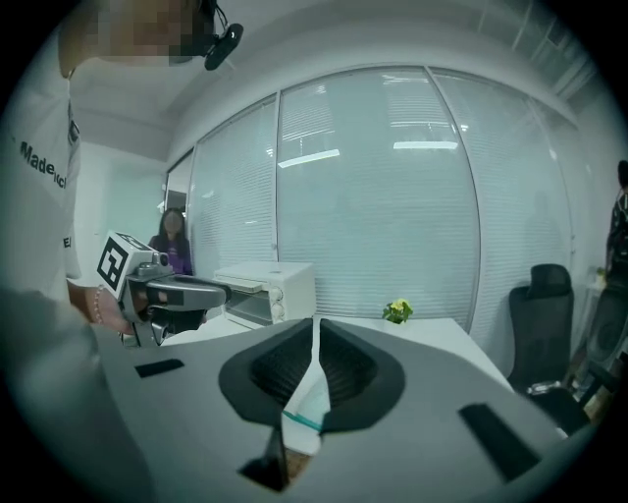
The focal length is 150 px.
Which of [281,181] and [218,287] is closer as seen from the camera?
[218,287]

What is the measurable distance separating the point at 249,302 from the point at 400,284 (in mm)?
667

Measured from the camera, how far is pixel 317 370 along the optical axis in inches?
14.78

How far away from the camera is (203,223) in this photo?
41.74 inches

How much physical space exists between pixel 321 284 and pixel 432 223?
0.605 m

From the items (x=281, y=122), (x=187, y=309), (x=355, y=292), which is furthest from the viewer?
(x=281, y=122)

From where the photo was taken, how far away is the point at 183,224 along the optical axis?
1155 millimetres

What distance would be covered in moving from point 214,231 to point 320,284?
0.902m

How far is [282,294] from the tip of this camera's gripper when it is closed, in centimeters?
39.7

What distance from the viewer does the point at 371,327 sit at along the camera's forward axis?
57.7 centimetres

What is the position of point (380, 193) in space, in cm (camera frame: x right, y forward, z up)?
(30.1, 62.9, 26.6)

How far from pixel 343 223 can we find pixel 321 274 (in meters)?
0.277

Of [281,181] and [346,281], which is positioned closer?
[346,281]

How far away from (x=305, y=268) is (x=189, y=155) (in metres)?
1.867

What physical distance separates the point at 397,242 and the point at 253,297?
2.154ft

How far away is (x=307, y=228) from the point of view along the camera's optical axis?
29.68 inches

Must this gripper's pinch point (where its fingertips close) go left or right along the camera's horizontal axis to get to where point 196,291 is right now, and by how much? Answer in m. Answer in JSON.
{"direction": "left", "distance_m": 0.136}

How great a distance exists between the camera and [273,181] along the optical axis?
805 mm

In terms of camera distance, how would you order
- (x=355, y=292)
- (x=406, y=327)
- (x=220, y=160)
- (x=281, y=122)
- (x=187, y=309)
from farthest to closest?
1. (x=220, y=160)
2. (x=281, y=122)
3. (x=355, y=292)
4. (x=406, y=327)
5. (x=187, y=309)

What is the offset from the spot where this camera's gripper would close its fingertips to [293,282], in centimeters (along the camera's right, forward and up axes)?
(-7.1, 42.5, -6.4)

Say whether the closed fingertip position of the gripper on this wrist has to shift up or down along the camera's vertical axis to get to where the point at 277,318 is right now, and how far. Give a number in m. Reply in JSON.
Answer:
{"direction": "down", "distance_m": 0.196}

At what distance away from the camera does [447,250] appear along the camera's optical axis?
54.1 cm

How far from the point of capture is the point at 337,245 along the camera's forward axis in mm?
710

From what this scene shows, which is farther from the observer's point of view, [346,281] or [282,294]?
[346,281]

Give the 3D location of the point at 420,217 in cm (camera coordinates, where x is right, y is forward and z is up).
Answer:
(47.3, 57.7, 14.8)

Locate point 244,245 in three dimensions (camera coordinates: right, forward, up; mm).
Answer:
(-453, 900, 35)

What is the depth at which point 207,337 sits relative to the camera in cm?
49.6
